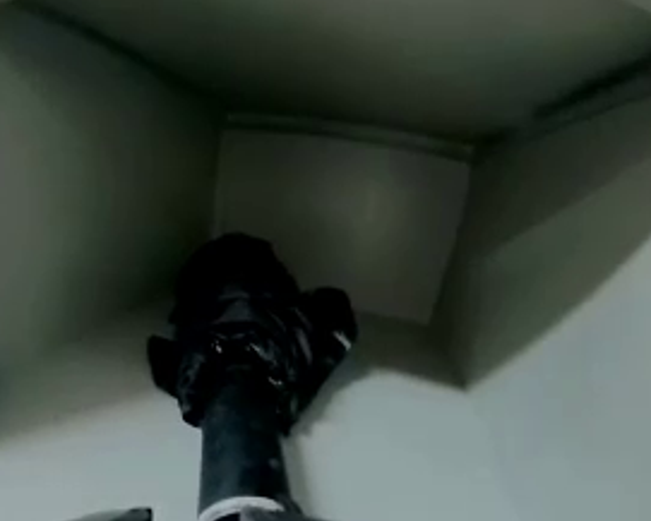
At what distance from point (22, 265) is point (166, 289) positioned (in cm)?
19.6

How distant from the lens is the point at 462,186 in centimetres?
42.3

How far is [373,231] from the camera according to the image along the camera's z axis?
17.28 inches

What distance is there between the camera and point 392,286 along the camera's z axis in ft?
1.458

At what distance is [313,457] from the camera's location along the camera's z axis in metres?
0.164

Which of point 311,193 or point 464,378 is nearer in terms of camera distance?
point 464,378

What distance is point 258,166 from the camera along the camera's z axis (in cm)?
44.4

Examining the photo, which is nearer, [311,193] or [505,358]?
[505,358]

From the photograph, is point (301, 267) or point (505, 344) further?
point (301, 267)

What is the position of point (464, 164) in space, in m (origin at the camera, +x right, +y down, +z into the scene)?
(0.155, -0.106, 0.421)

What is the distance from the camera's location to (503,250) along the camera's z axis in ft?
0.974

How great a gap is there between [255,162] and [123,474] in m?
0.392

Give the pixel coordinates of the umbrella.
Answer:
[246, 339]

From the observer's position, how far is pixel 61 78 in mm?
169

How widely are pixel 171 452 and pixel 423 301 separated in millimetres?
359

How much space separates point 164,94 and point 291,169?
0.596ft

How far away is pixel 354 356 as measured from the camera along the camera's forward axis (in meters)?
0.306

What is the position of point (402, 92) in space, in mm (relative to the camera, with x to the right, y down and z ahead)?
(63, -129, 290)
